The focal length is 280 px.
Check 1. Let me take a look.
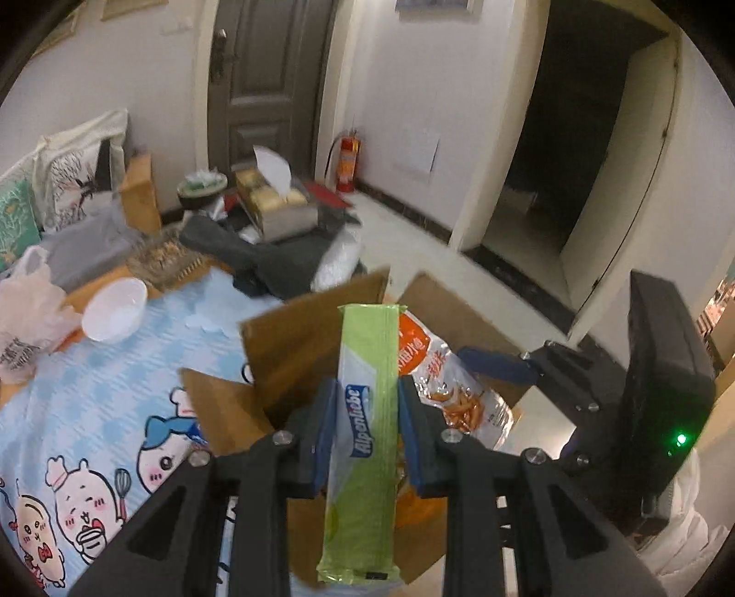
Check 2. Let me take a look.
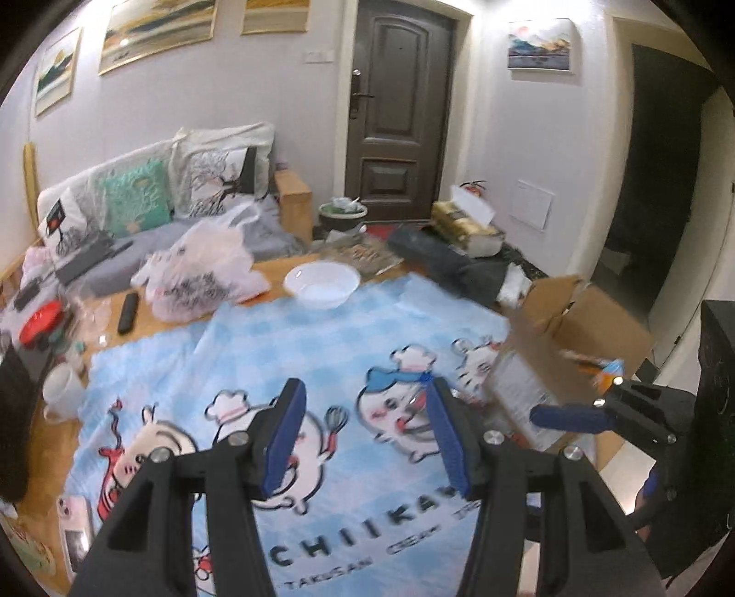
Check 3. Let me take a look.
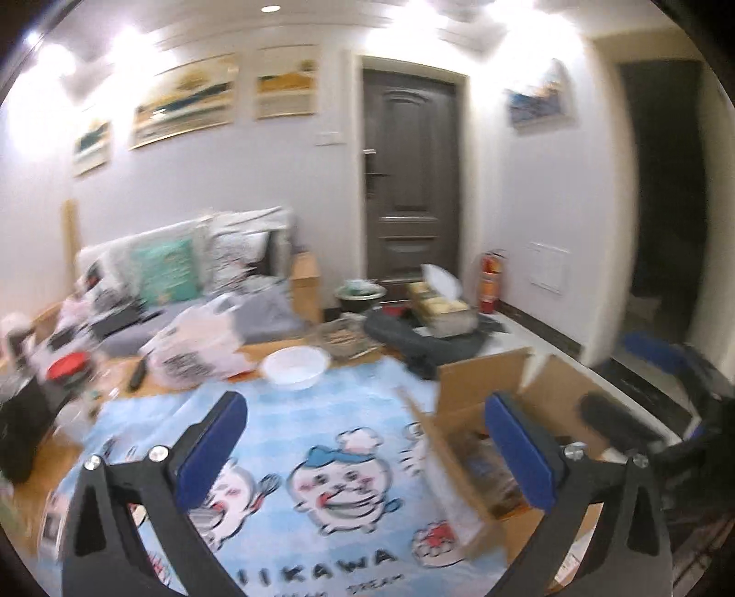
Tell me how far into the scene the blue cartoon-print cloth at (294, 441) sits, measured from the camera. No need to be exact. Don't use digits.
forty-one centimetres

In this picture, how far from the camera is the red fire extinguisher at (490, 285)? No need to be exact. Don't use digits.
two hundred three centimetres

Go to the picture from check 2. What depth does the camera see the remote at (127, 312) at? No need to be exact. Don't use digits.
forty-four centimetres

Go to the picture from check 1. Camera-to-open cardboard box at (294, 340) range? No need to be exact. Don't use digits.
twenty-one centimetres

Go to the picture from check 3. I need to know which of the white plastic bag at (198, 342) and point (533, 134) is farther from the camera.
point (533, 134)

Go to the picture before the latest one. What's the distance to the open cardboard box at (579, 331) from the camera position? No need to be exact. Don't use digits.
thirty-three centimetres

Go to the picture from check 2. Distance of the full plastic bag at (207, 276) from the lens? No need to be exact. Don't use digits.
forty centimetres

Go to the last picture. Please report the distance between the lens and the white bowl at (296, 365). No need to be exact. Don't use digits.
fifty-nine centimetres

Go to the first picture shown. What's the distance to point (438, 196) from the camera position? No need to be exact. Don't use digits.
one hundred fifty-six centimetres

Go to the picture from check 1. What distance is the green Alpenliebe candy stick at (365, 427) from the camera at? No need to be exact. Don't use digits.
ten centimetres

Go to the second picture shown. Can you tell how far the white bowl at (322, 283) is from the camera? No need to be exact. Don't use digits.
fifty-six centimetres

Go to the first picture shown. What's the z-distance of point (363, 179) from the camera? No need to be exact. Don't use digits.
one hundred ninety-six centimetres

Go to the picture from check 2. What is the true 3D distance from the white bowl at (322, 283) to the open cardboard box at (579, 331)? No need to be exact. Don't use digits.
forty-eight centimetres

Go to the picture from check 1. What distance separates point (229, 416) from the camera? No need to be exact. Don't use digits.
fifteen centimetres

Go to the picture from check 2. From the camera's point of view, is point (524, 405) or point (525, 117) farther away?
point (525, 117)

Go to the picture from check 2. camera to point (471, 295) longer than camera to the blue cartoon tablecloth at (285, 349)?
yes

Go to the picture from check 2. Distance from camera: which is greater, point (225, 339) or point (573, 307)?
point (225, 339)

